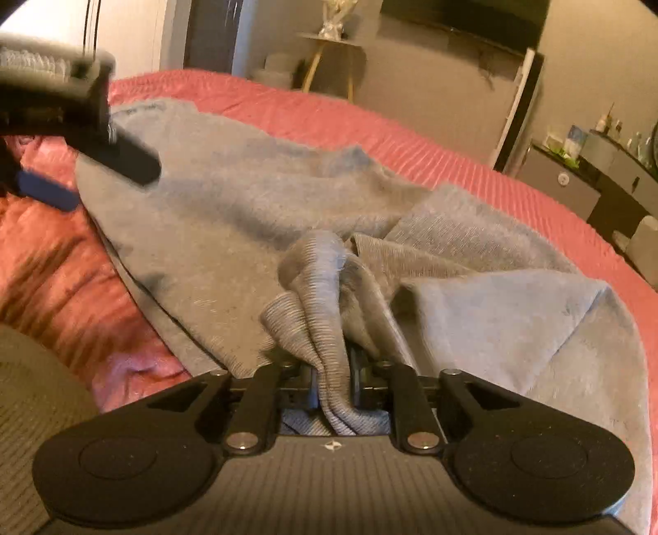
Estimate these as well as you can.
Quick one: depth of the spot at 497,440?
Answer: 0.051 m
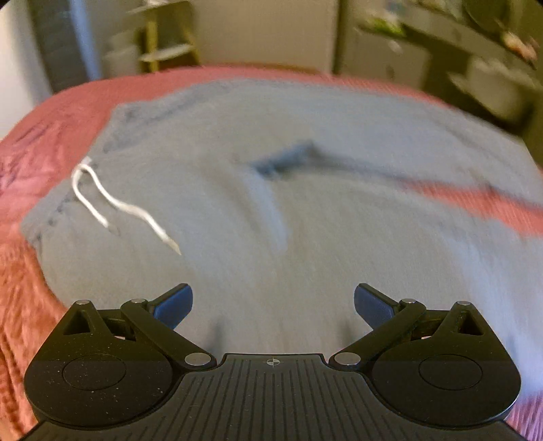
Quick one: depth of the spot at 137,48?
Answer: 1.391 m
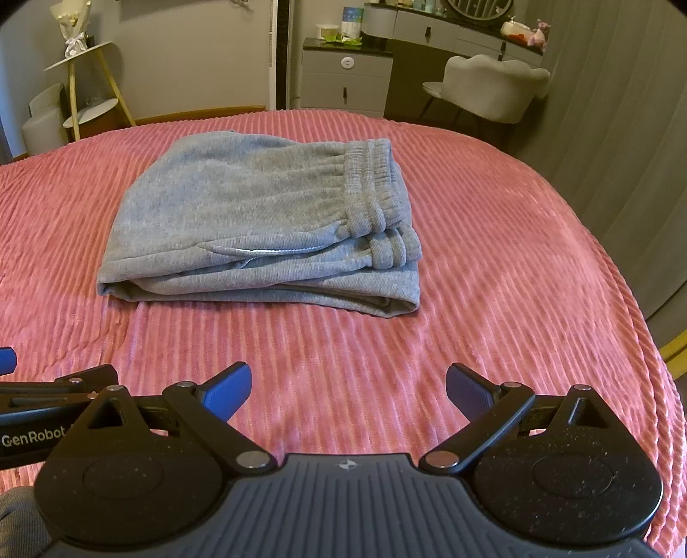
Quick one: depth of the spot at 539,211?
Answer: 0.459 m
